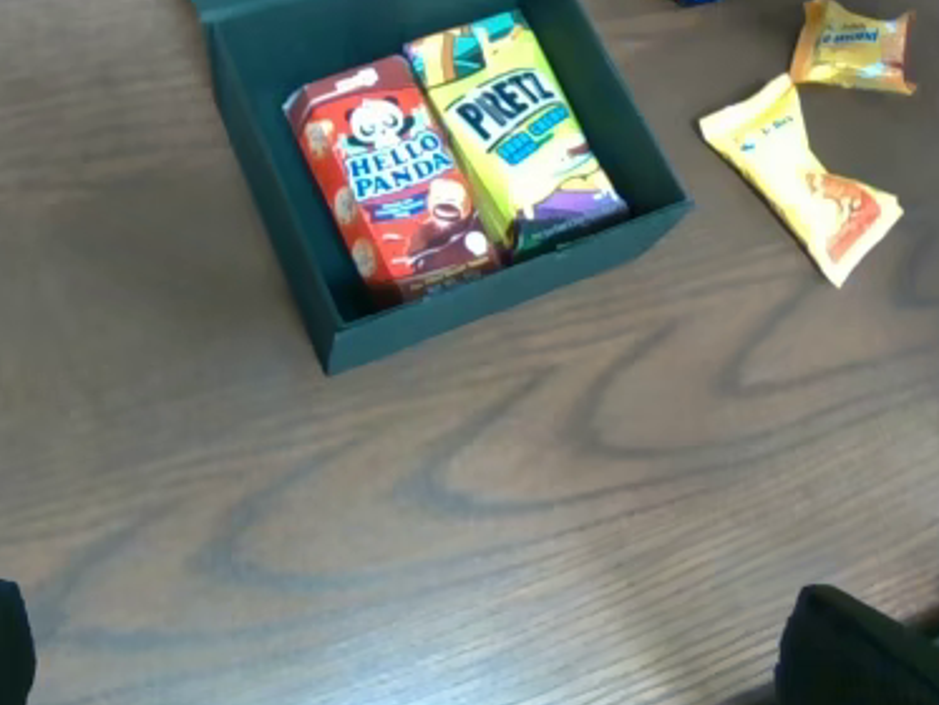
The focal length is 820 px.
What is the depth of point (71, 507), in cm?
41.4
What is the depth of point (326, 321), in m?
0.387
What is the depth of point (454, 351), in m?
0.463
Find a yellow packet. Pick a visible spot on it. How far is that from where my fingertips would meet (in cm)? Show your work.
Where the fingertips would meet: pixel (390, 624), depth ≈ 9.5 cm
Yellow packet: pixel (837, 212), depth ≈ 49.7 cm
Forward = object depth - fingertip depth = 49.7 - 9.5 = 40.2 cm
Right of the fingertips ≈ 26.8 cm
Down from the fingertips ≈ -10.9 cm
Straight-line distance = √(forward² + right² + down²) = √(40.2² + 26.8² + (-10.9)²) = 49.5 cm
